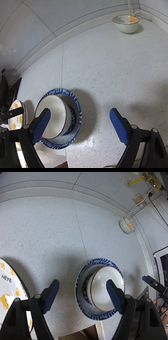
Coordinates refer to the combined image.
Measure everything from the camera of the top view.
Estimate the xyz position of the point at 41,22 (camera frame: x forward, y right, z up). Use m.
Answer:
(0.320, -0.224, 0.341)

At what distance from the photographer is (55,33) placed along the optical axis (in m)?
0.403

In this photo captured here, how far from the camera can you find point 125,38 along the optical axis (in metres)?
0.299

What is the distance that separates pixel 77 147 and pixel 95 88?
185 mm

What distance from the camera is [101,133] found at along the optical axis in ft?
0.596

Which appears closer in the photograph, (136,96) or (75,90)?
(136,96)

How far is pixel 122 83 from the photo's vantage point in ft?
0.729

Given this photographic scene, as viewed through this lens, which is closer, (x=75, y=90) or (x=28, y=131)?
(x=28, y=131)

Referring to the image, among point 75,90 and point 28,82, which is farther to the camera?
point 28,82

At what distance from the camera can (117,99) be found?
0.209 m

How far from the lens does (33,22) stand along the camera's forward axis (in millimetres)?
304

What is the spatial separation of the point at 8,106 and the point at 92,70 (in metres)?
0.677

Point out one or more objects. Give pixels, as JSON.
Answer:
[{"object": "dark pan", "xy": [3, 90]}, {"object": "small flowered bowl", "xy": [126, 24]}]

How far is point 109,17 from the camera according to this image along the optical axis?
0.352 m

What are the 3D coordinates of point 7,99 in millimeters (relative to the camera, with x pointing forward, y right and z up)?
(447, -596, -122)

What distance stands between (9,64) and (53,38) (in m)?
0.454

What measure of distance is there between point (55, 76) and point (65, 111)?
22.0cm

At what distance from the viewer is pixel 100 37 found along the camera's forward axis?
1.204ft
